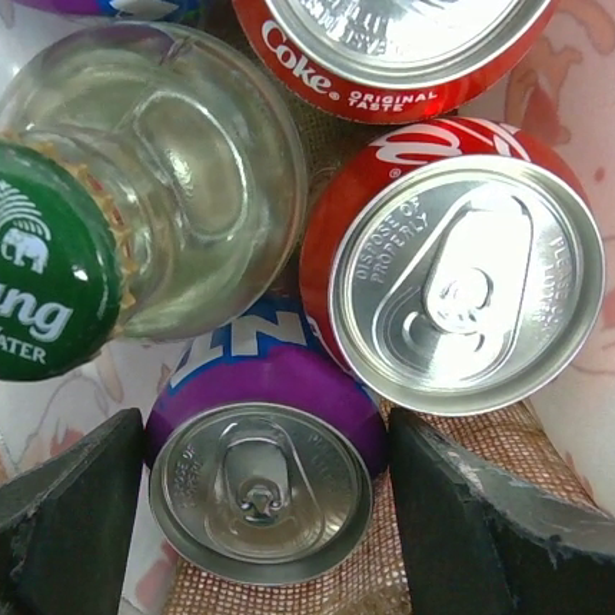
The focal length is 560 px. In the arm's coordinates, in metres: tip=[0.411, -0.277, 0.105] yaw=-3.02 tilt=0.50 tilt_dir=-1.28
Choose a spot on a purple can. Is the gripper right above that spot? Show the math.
Purple can: pixel (262, 498)
Spot straight below the gripper: (264, 414)
Gap right in the picture ≈ 0.002 m
Gap up in the picture ≈ -0.005 m
Picture right, in the arm's axes = (cos(yaw), sin(yaw)) = (cos(-3.02), sin(-3.02)) = (-0.993, -0.121)
Picture up, in the arm's axes = (-sin(yaw), cos(yaw)) = (0.121, -0.993)
Move = gap right · picture right + gap up · picture up = 0.002 · (-0.993, -0.121) + (-0.005) · (0.121, -0.993) = (-0.003, 0.005) m
New position = tip + move = (0.411, -0.277) + (-0.003, 0.005) = (0.408, -0.272) m
Length of the move = √((-0.003)² + 0.005²) = 0.006 m
Lined up (within 0.02 m)? 0.006 < 0.02, so yes
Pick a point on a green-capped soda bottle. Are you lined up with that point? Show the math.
Green-capped soda bottle: pixel (0, 258)
Spot straight below the gripper: (264, 414)
Gap right in the picture ≈ -0.029 m
Gap up in the picture ≈ 0.057 m
Picture right, in the arm's axes = (cos(yaw), sin(yaw)) = (cos(-3.02), sin(-3.02)) = (-0.993, -0.121)
Picture up, in the arm's axes = (-sin(yaw), cos(yaw)) = (0.121, -0.993)
Move = gap right · picture right + gap up · picture up = -0.029 · (-0.993, -0.121) + 0.057 · (0.121, -0.993) = (0.036, -0.053) m
New position = tip + move = (0.411, -0.277) + (0.036, -0.053) = (0.447, -0.330) m
Length of the move = √(0.036² + (-0.053)²) = 0.064 m
Lined up (within 0.02 m)? 0.064 ≥ 0.02, so no
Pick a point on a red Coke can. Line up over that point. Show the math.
Red Coke can: pixel (465, 286)
Spot straight below the gripper: (264, 414)
Gap right in the picture ≈ 0.042 m
Gap up in the picture ≈ 0.043 m
Picture right, in the arm's axes = (cos(yaw), sin(yaw)) = (cos(-3.02), sin(-3.02)) = (-0.993, -0.121)
Picture up, in the arm's axes = (-sin(yaw), cos(yaw)) = (0.121, -0.993)
Move = gap right · picture right + gap up · picture up = 0.042 · (-0.993, -0.121) + 0.043 · (0.121, -0.993) = (-0.037, -0.048) m
New position = tip + move = (0.411, -0.277) + (-0.037, -0.048) = (0.374, -0.325) m
Length of the move = √((-0.037)² + (-0.048)²) = 0.061 m
Already lined up (within 0.02 m)? 0.061 ≥ 0.02, so no
